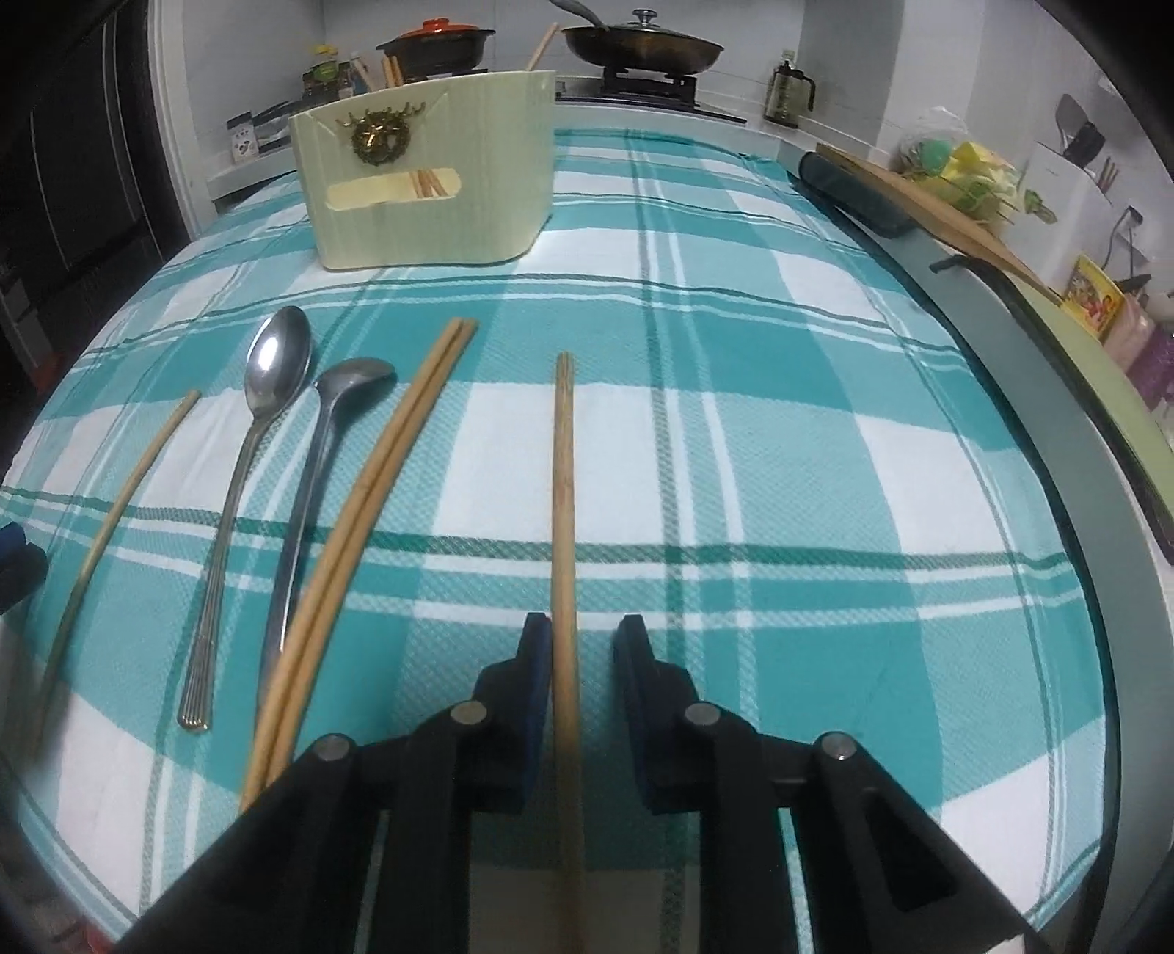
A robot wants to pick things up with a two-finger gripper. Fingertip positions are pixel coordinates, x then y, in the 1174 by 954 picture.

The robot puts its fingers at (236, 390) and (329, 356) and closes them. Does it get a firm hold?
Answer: Yes

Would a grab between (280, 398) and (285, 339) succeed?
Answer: No

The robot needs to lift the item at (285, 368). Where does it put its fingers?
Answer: [[244, 373], [327, 360]]

